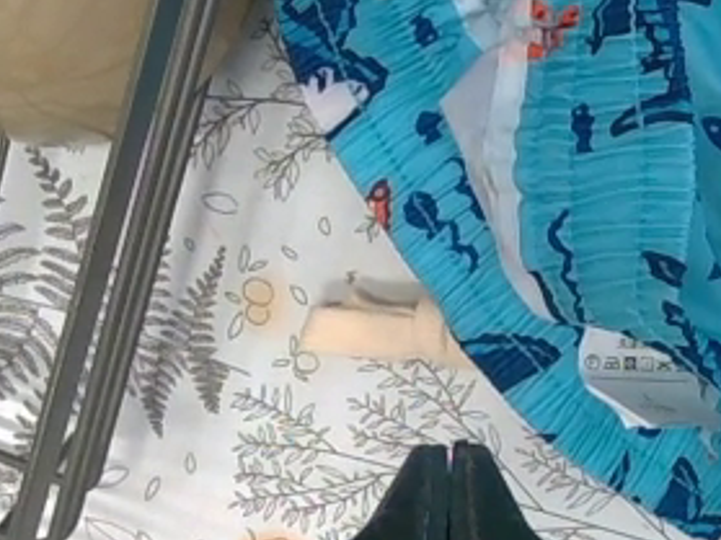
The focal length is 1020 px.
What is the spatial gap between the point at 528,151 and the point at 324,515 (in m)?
0.13

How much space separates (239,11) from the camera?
9.51 inches

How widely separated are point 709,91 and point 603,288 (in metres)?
0.05

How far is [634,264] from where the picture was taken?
0.20 meters

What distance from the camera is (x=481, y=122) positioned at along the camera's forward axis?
23.5 cm

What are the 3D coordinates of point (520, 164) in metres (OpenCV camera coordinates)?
(0.036, -0.024, 0.229)

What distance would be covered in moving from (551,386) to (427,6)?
0.334 ft

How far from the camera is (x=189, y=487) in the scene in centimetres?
30.8

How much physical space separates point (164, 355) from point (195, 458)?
0.106 ft

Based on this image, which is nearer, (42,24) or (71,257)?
(42,24)

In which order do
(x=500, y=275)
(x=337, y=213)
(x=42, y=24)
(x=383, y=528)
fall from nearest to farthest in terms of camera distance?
1. (x=383, y=528)
2. (x=42, y=24)
3. (x=500, y=275)
4. (x=337, y=213)

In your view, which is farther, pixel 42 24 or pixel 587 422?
pixel 587 422

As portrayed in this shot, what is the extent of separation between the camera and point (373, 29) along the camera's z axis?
0.26 metres

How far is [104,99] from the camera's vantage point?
8.82 inches

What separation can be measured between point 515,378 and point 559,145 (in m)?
0.06

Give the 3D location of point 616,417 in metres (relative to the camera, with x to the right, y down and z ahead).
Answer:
(0.068, 0.039, 0.262)

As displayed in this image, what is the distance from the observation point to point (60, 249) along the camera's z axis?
11.95 inches

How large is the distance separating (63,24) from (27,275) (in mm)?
116

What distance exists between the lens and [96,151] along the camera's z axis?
29.6 cm

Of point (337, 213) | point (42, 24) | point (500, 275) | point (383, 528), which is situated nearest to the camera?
point (383, 528)

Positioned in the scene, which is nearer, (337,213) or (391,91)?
(391,91)

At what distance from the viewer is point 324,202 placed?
0.933 ft

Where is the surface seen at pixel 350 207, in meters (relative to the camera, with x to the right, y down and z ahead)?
(-0.002, -0.017, 0.283)
